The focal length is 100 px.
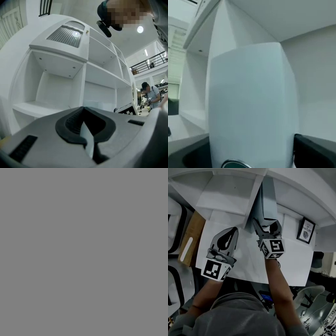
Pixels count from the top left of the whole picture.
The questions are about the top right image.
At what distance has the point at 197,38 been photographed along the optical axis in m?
0.278

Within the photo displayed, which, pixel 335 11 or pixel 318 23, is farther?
pixel 318 23

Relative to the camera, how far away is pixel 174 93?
4776 mm

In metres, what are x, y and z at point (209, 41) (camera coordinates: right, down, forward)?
(-0.145, -0.143, 0.304)

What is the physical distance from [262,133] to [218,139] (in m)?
0.044

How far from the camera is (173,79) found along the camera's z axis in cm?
398.5

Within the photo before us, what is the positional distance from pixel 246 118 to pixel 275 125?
24 mm

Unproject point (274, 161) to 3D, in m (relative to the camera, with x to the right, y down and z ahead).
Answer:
(0.018, 0.063, 0.066)

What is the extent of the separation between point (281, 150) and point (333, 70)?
10.62 inches

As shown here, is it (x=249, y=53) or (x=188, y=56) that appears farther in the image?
(x=188, y=56)

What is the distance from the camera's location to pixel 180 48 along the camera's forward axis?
2.183 metres

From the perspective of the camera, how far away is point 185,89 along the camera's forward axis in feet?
1.094

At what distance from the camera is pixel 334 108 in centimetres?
20.9

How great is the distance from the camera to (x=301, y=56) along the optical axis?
28.6 cm

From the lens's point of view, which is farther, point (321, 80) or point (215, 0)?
point (321, 80)

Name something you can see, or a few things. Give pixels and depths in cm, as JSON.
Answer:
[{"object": "panel", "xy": [248, 112], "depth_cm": 7.8}]

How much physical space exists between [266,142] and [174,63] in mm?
3943

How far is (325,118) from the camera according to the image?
0.222 meters
